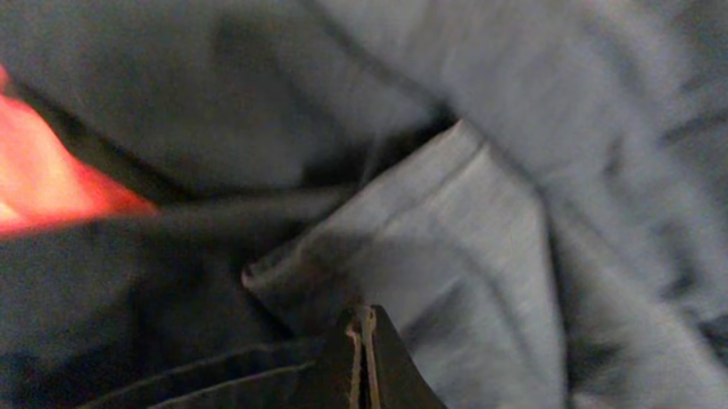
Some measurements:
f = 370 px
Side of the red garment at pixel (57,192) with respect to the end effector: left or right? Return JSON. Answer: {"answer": "left"}
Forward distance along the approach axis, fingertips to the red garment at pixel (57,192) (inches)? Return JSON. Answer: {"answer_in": 2.1}
